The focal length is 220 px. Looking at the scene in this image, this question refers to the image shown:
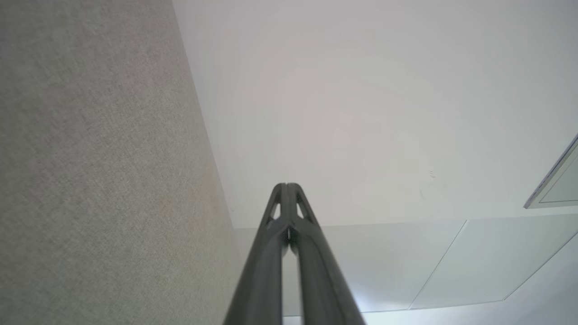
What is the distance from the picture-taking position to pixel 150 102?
23.7cm

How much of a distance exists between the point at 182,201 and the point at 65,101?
0.601ft

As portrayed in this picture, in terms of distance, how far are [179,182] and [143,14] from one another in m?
0.197

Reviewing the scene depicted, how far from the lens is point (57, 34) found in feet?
0.452

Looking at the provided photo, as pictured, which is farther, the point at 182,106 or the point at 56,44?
the point at 182,106

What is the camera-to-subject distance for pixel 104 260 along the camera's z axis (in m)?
0.171

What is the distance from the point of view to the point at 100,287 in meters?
0.165

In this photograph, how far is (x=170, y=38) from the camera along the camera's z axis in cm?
29.5

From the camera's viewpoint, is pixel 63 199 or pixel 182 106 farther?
pixel 182 106

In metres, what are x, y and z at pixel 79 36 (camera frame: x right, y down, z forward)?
(-0.152, -0.086, 0.154)

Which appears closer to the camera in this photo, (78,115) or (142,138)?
(78,115)

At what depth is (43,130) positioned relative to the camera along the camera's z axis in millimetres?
129

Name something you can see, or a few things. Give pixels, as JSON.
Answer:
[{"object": "pale wall", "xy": [361, 113]}]

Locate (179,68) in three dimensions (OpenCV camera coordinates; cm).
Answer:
(-15.7, -12.5, 31.8)

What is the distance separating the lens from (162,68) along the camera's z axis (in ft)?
0.884

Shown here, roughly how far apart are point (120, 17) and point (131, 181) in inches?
5.95

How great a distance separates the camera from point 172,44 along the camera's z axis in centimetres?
30.1

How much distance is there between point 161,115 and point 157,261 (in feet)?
0.537
